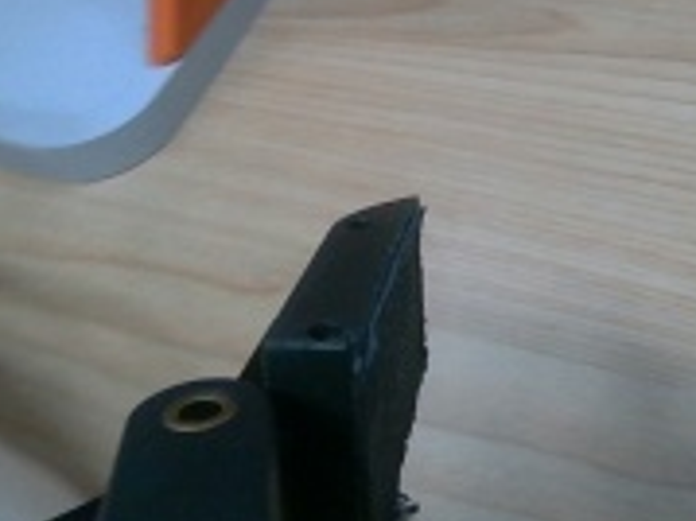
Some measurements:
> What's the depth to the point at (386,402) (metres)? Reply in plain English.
The point at (386,402) is at a depth of 0.080 m.
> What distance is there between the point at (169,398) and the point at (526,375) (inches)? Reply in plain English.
The segment joining the point at (169,398) and the point at (526,375) has a length of 3.9 in.
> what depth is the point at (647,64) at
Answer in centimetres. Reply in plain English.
The point at (647,64) sits 19.5 cm from the camera.
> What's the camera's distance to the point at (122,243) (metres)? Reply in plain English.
The depth of the point at (122,243) is 0.197 m.
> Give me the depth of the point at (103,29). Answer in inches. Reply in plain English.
In camera coordinates, the point at (103,29) has a depth of 8.8 in.
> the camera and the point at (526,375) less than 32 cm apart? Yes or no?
yes
